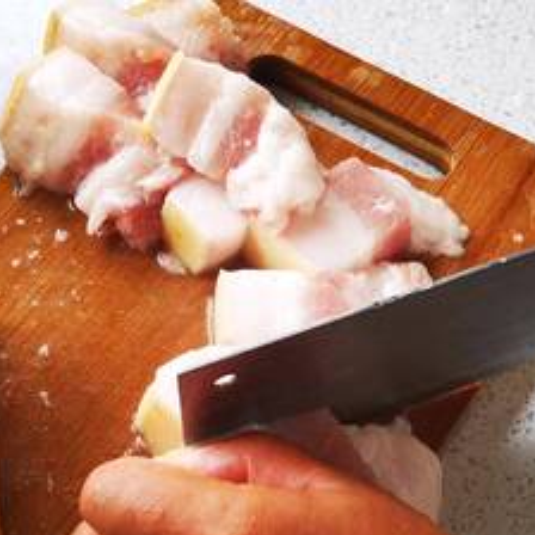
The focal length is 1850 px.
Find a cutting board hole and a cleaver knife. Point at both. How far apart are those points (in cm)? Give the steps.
Cutting board hole: pixel (352, 118), depth ≈ 77.3 cm
Cleaver knife: pixel (423, 342), depth ≈ 62.2 cm
Offset in the image plane ≈ 9.6 cm
Depth offset = 77.3 - 62.2 = 15.1 cm
Straight-line distance = sqrt(offset in the image plane^2 + depth offset^2) = sqrt(9.6^2 + 15.1^2) = 17.9 cm
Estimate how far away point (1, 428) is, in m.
0.677
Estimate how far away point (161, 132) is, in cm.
71.5
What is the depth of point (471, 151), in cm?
74.4
